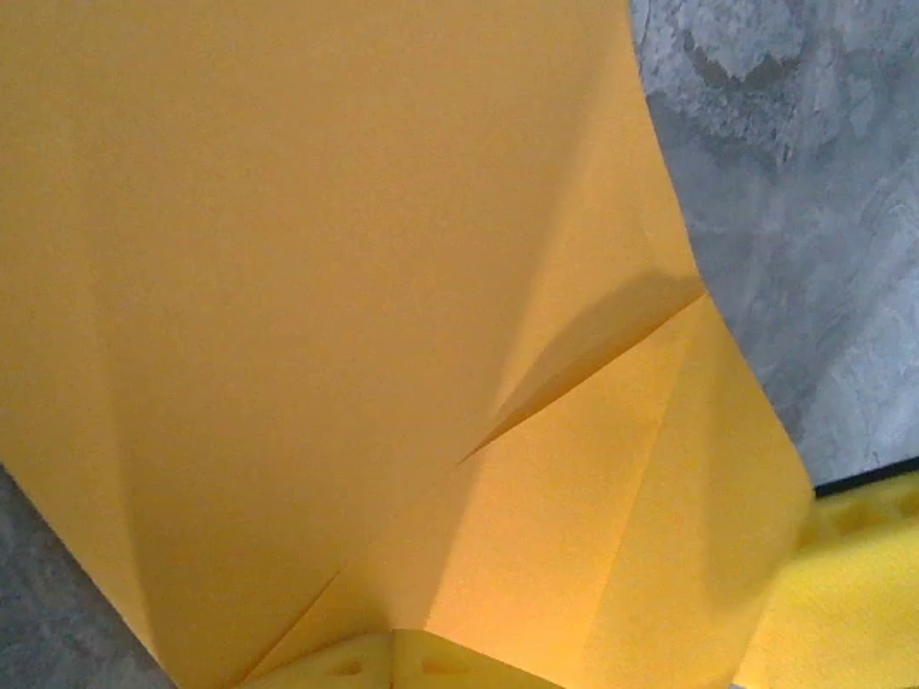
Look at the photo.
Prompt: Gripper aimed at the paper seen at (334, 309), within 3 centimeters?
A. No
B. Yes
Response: A. No

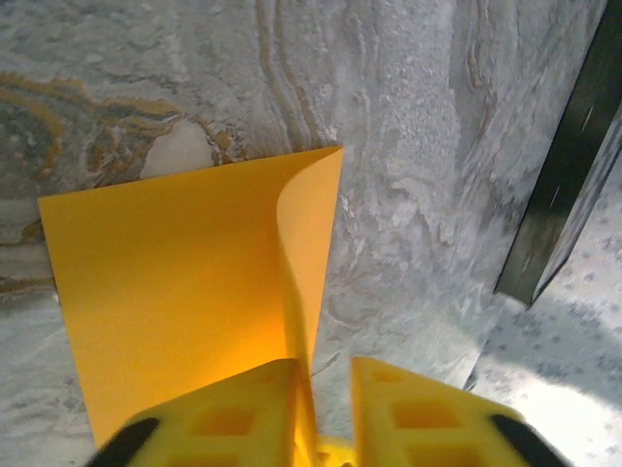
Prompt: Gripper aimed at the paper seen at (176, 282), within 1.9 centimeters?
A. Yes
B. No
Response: B. No

